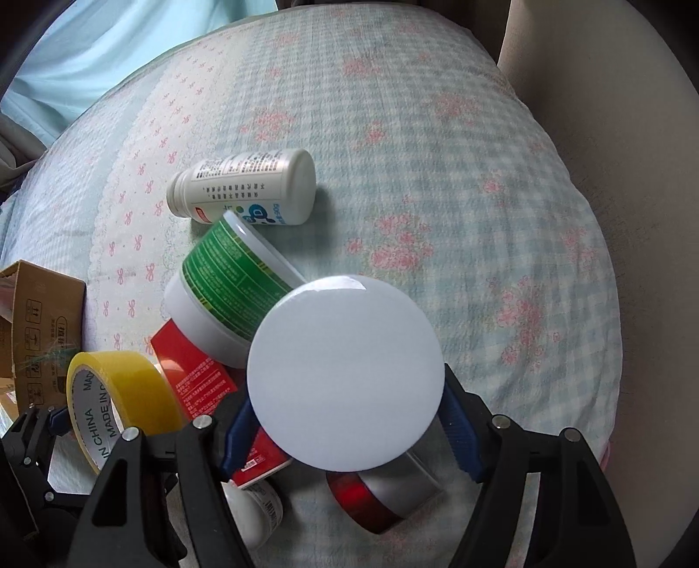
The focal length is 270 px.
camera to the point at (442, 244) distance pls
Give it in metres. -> 0.161 metres.
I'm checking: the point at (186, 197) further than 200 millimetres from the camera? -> No.
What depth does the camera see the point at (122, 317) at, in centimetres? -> 17.7 centimetres.
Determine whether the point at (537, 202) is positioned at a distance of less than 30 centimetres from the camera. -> Yes.
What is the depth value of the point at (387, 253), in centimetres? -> 16.4 centimetres.
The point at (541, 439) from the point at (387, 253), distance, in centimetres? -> 13.2 centimetres.
